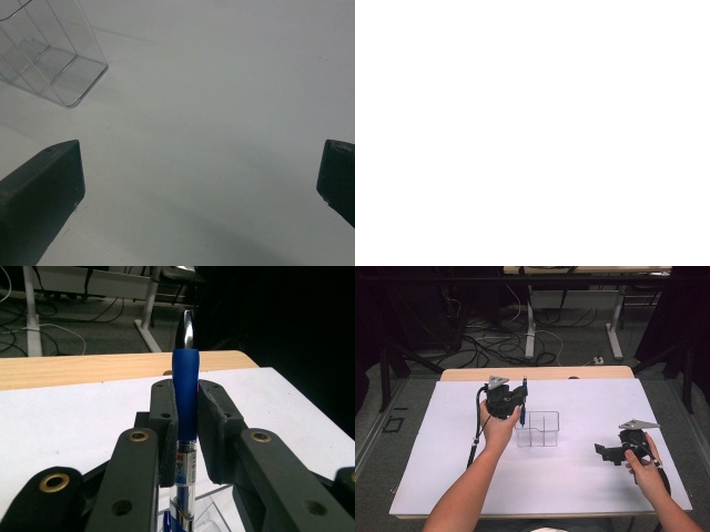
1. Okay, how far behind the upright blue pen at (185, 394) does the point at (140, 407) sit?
Approx. 24.6 cm.
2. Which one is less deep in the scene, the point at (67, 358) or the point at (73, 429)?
The point at (73, 429).
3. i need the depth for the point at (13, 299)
Approx. 156.6 cm.
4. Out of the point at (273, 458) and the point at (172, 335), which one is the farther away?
The point at (172, 335).
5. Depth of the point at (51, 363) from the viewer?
Approx. 38.9 cm.
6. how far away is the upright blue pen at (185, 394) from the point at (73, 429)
Approx. 23.1 cm.
